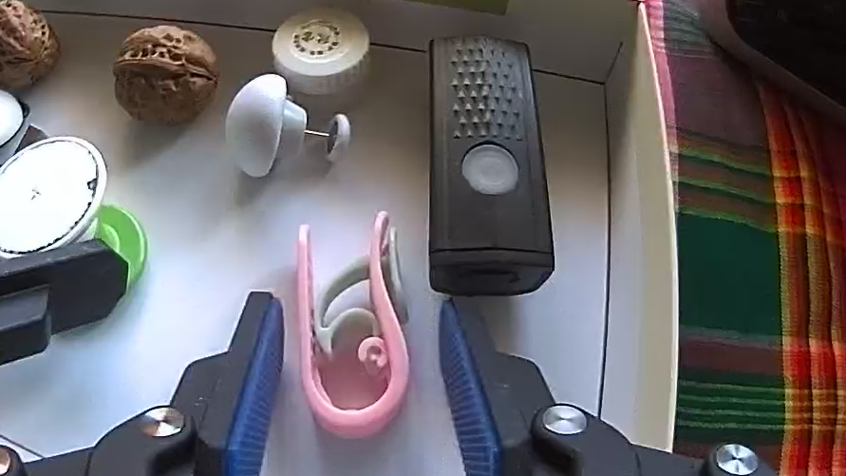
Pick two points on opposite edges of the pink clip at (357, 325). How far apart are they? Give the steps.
Physical size ~ 2.1 cm
Endpoints: (299, 329), (401, 323)
Size in the image = sqrt((401 - 299)**2 + (329 - 323)**2) = 102 px
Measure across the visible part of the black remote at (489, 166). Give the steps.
Physical size ~ 2.6 cm
Endpoints: (431, 166), (543, 166)
Size in the image = 543 - 431 = 112 px
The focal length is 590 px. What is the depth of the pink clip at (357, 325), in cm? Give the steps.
Distance = focal length * physical size / size in the image = 590 * 2.1 / 102 = 12.1 cm
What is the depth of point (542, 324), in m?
0.129
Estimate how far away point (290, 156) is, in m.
0.149
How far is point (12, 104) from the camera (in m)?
0.160
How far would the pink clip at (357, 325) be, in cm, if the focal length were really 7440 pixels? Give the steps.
Distance = focal length * physical size / size in the image = 7440 * 2.1 / 102 = 153.2 cm
